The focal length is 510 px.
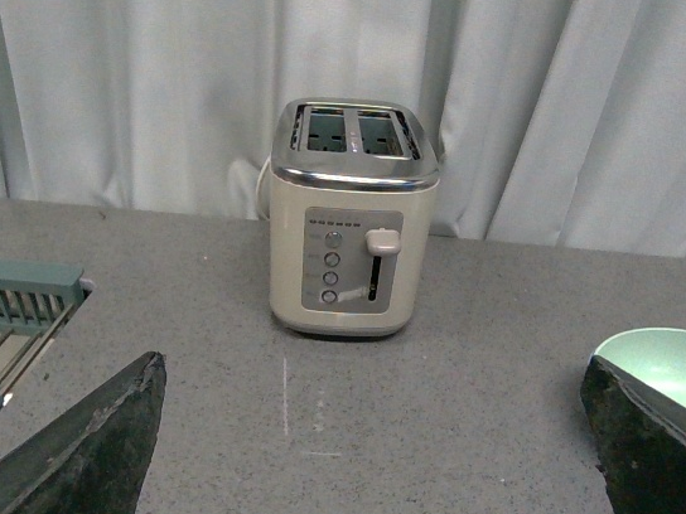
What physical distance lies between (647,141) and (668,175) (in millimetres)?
59

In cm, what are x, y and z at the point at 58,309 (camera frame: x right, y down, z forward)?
(-33.8, 6.2, 58.0)

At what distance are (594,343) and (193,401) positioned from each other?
421mm

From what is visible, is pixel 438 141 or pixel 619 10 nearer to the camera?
pixel 619 10

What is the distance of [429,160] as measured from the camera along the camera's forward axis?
1.508ft

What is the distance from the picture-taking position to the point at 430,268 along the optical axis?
26.05 inches

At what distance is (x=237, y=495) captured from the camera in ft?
1.17

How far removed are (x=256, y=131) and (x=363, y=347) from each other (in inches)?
13.69

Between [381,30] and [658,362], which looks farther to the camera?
[381,30]

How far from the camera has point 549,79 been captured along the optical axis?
59.2 centimetres

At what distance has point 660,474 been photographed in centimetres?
7.8

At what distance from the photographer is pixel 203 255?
0.65 metres

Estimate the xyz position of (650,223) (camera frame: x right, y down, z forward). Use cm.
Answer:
(42.1, -4.5, 70.6)

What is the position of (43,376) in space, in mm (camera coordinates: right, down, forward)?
(-276, 109, 445)

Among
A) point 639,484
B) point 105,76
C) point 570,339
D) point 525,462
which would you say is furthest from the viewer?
point 105,76

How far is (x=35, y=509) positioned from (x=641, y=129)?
0.73 metres

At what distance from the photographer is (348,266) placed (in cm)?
45.5

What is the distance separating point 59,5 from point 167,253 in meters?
0.32

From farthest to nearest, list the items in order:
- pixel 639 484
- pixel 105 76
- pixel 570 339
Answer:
pixel 105 76, pixel 570 339, pixel 639 484

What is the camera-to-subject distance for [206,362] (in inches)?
18.70

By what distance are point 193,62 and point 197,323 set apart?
321 millimetres

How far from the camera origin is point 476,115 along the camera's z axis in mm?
616
